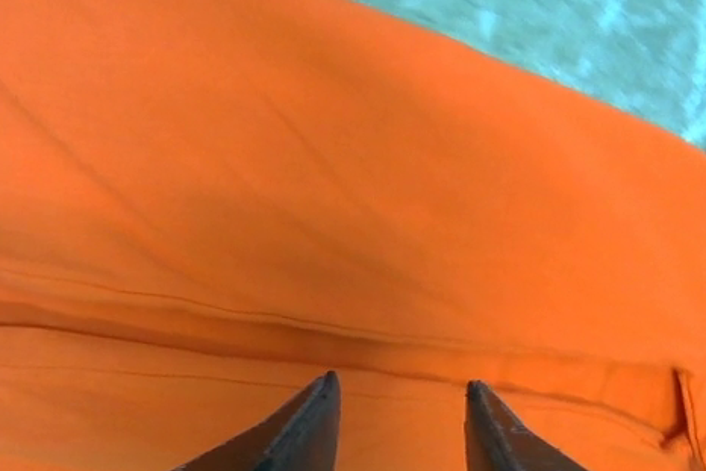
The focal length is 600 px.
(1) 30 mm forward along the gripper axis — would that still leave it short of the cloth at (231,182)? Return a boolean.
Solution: true
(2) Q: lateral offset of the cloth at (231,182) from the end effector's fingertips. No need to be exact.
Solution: Close to 59 mm to the left.
